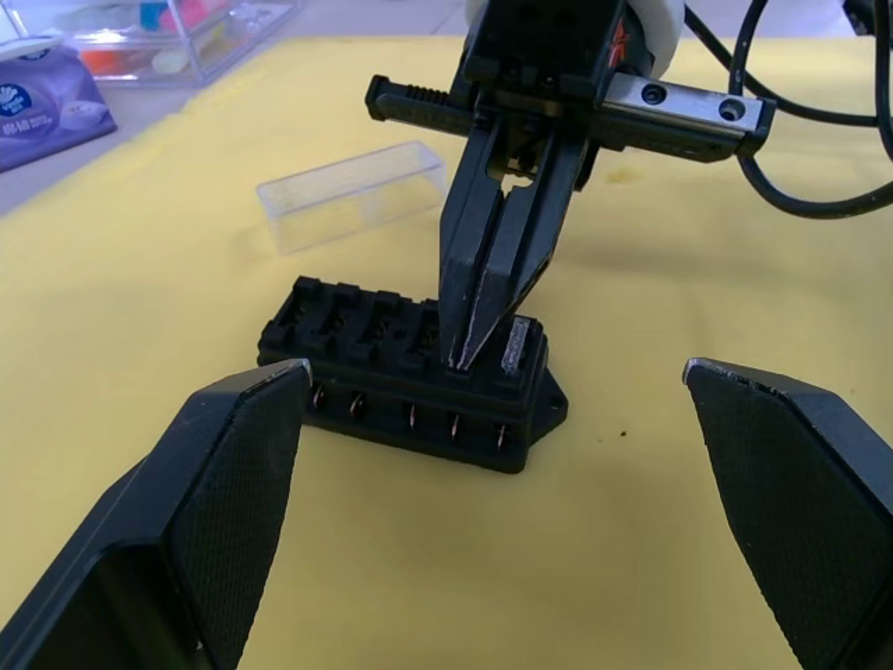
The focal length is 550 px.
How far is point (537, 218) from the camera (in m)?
0.15
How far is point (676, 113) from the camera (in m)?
0.14
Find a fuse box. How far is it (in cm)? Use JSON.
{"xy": [412, 369], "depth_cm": 16.2}
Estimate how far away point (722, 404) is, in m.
0.09
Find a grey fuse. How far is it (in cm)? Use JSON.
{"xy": [516, 342], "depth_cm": 16.0}
